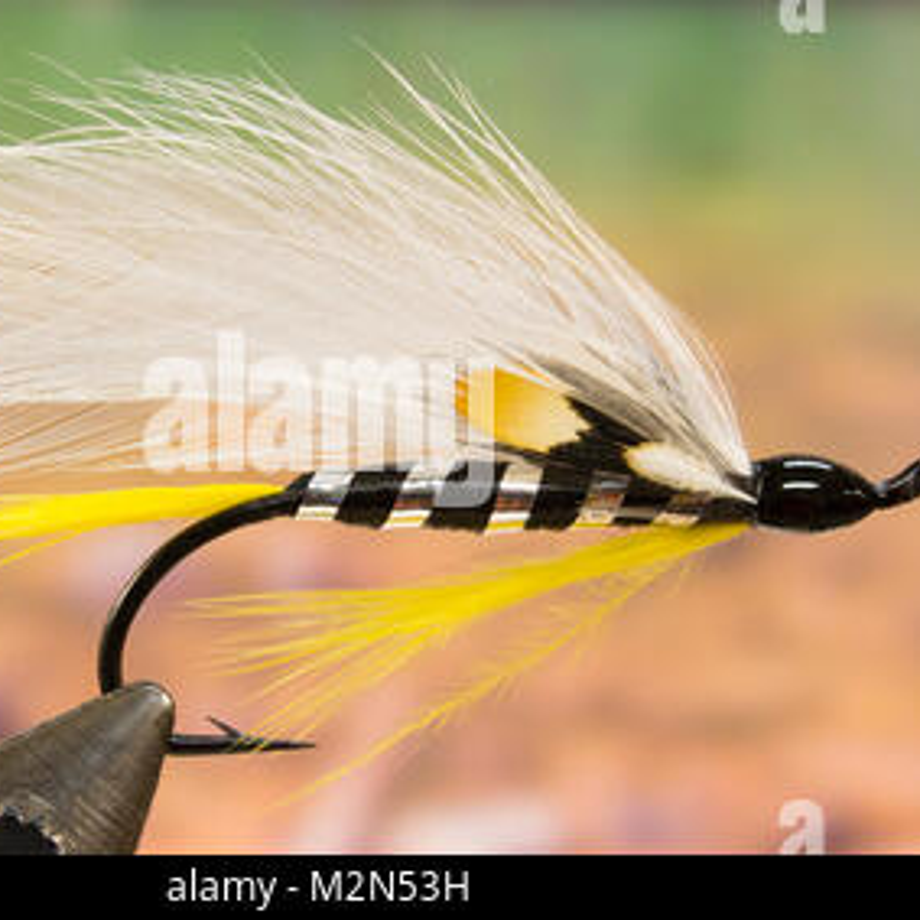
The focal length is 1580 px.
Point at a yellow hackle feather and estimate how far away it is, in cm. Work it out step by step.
Pixel: (424, 622)
Endpoints: (229, 668), (742, 531)
Apparent span = sqrt((742 - 229)^2 + (668 - 531)^2) = 531 px
Real span: about 2.5 cm
Depth = focal length * real span / apparent span = 1580 * 2.5 / 531 = 7.4 cm
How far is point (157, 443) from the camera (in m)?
0.07
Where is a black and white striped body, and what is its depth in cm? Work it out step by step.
Pixel: (505, 499)
Endpoints: (297, 486), (749, 505)
Apparent span = sqrt((749 - 297)^2 + (505 - 486)^2) = 452 px
Real span: about 2.0 cm
Depth = focal length * real span / apparent span = 1580 * 2.0 / 452 = 7.0 cm
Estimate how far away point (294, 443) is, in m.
0.07
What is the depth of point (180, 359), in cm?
7.2
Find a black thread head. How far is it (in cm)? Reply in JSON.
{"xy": [837, 489], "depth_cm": 7.4}
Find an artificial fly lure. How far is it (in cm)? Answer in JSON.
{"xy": [268, 258], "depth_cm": 7.2}
